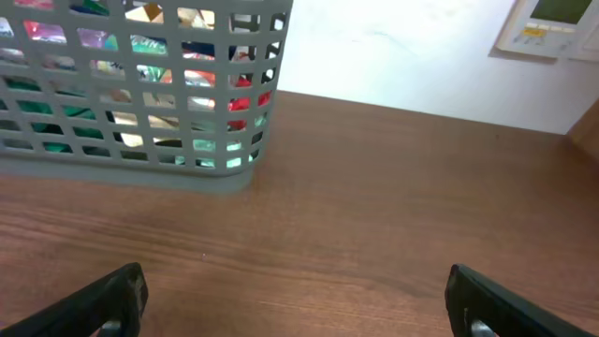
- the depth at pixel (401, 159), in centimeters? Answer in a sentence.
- The camera is 46.6 cm from pixel (401, 159).
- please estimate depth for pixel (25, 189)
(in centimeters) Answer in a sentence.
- It's about 31.7 cm away.
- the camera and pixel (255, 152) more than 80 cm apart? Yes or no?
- no
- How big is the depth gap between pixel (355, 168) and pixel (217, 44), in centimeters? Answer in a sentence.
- My estimate is 20.6 cm.
